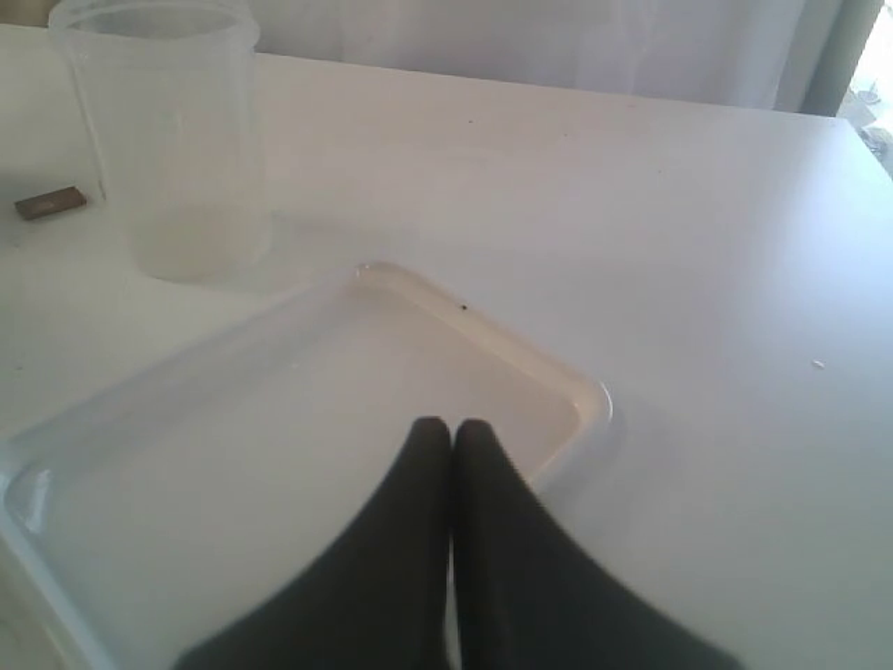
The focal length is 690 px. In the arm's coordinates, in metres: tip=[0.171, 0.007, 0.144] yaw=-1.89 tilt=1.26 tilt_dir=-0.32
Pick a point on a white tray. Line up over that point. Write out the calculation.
White tray: pixel (169, 501)
Spot straight below the gripper: below the image
Offset right in the image ≈ -0.102 m
Offset up in the image ≈ 0.089 m
Image right, in the arm's axes = (cos(yaw), sin(yaw)) = (cos(-1.89), sin(-1.89)) = (-0.314, -0.949)
Image up, in the arm's axes = (-sin(yaw), cos(yaw)) = (0.949, -0.314)
Move = offset right · image right + offset up · image up = -0.102 · (-0.314, -0.949) + 0.089 · (0.949, -0.314) = (0.116, 0.069) m
Target = tip + move = (0.171, 0.007) + (0.116, 0.069) = (0.287, 0.076) m
Distance to move = √(0.116² + 0.069²) = 0.135 m
Lined up to begin with (within 0.02 m)? 0.135 ≥ 0.02, so no
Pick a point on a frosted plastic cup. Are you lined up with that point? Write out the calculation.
Frosted plastic cup: pixel (162, 69)
Spot straight below the gripper: below the image
Offset right in the image ≈ -0.122 m
Offset up in the image ≈ 0.227 m
Image right, in the arm's axes = (cos(yaw), sin(yaw)) = (cos(-1.89), sin(-1.89)) = (-0.314, -0.949)
Image up, in the arm's axes = (-sin(yaw), cos(yaw)) = (0.949, -0.314)
Move = offset right · image right + offset up · image up = -0.122 · (-0.314, -0.949) + 0.227 · (0.949, -0.314) = (0.254, 0.044) m
Target = tip + move = (0.171, 0.007) + (0.254, 0.044) = (0.425, 0.051) m
Distance to move = √(0.254² + 0.044²) = 0.258 m
Lined up (within 0.02 m)? 0.258 ≥ 0.02, so no
